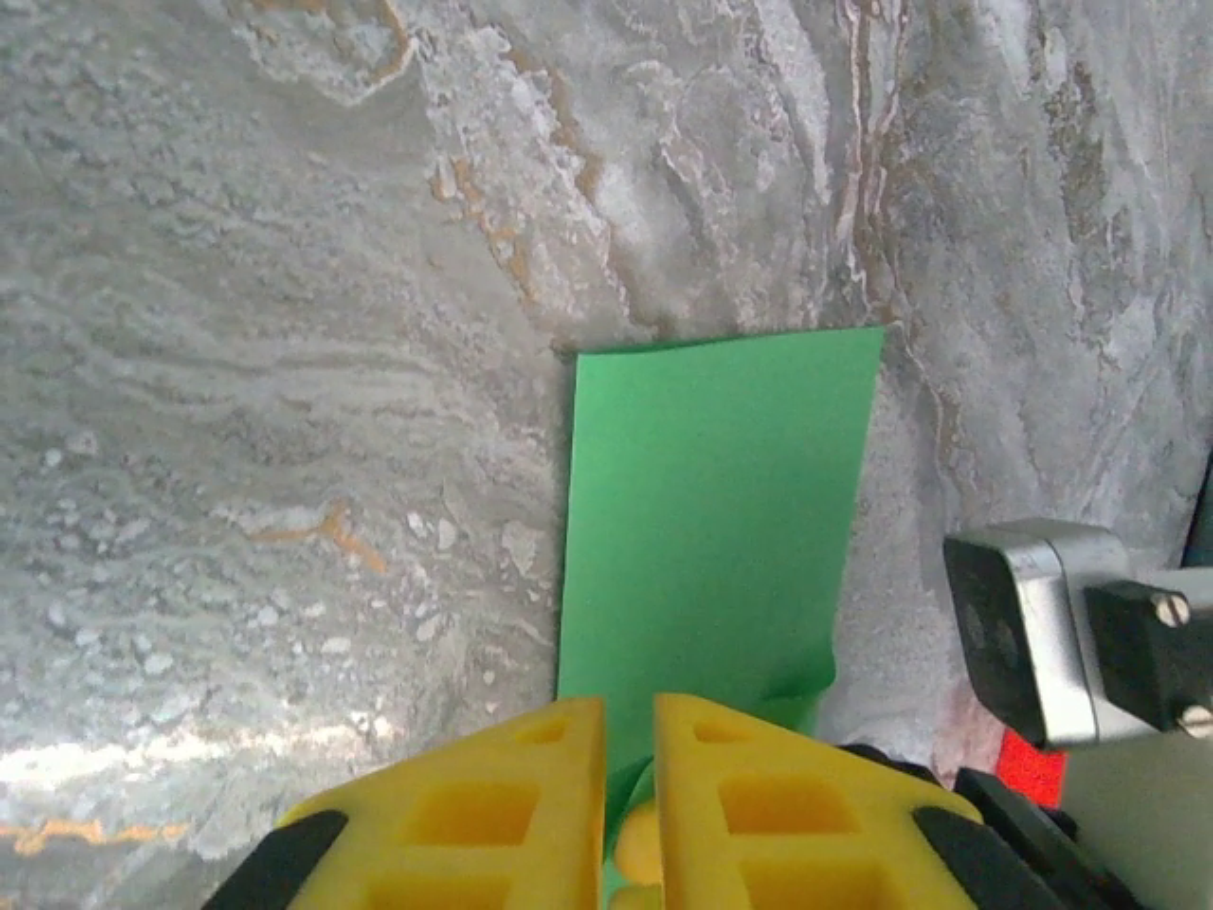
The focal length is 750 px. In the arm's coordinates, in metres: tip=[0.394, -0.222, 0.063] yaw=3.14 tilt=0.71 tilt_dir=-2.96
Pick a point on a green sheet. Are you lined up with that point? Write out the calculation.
Green sheet: at (717, 454)
Spot straight below the gripper: (450, 594)
Offset right in the picture ~ 0.062 m
Offset up in the picture ~ 0.012 m
Picture right, in the arm's axes = (cos(yaw), sin(yaw)) = (cos(3.14), sin(3.14)) = (-1.000, 0.002)
Picture up, in the arm's axes = (-sin(yaw), cos(yaw)) = (-0.002, -1.000)
Move = offset right * picture right + offset up * picture up = 0.062 * (-1.000, 0.002) + 0.012 * (-0.002, -1.000) = (-0.062, -0.012) m
New position = tip + move = (0.394, -0.222) + (-0.062, -0.012) = (0.332, -0.234) m
Distance to move = sqrt((-0.062)**2 + (-0.012)**2) = 0.063 m
Lined up (within 0.02 m)? 0.063 >= 0.02, so no
